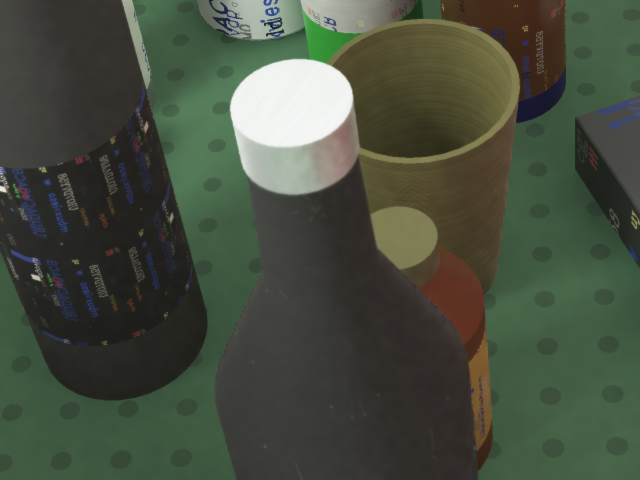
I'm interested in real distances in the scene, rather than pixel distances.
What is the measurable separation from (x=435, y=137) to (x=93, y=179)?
0.583 feet

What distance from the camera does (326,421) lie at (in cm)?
45.6

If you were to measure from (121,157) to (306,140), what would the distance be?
0.801 feet

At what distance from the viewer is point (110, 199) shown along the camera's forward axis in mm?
635

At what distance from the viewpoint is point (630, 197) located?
2.360 ft

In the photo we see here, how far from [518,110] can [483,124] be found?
91 millimetres

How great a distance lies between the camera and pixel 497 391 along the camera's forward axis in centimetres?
70.5

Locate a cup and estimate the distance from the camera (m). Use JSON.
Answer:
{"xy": [431, 114], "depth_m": 0.726}

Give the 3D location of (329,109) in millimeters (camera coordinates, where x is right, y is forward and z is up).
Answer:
(2, 400, 32)

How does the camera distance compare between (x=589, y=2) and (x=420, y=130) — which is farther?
(x=589, y=2)

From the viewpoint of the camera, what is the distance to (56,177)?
61.6cm

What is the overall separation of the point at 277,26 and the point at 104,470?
26.6cm

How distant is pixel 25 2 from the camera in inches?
22.49

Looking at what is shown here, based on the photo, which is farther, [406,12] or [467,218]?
[406,12]

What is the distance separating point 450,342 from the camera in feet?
1.574

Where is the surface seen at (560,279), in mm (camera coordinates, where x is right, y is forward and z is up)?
(108, 740, -18)

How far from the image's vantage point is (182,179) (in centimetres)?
80.7

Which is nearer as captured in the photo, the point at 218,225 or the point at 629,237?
the point at 629,237
